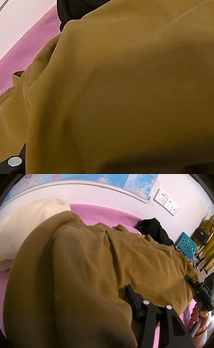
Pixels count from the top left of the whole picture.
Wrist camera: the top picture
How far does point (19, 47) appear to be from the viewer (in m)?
0.446

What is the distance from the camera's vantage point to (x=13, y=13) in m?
0.396

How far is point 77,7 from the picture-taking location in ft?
0.942

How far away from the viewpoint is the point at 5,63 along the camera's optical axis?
0.468m

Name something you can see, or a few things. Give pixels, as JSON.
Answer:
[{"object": "garment", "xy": [177, 65]}]

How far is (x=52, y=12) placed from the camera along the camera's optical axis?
40.6 cm

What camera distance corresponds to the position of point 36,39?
43.4 centimetres

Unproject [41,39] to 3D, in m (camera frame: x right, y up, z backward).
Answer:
(-0.160, 0.118, -0.435)

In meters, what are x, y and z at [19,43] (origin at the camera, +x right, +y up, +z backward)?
(-0.224, 0.111, -0.443)

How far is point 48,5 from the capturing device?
0.403 m

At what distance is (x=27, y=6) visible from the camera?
1.286ft
